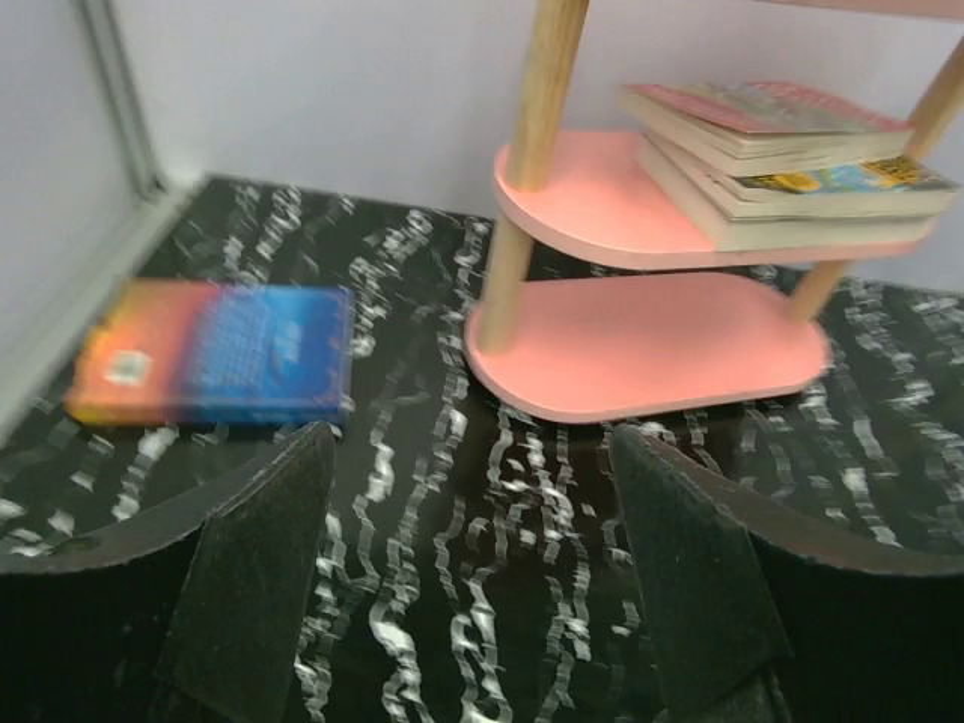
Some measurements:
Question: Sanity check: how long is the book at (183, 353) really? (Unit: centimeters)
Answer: 21.3 centimeters.

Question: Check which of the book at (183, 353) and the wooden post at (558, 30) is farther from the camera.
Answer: The book.

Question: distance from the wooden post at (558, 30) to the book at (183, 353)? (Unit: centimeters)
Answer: 37.6 centimeters.

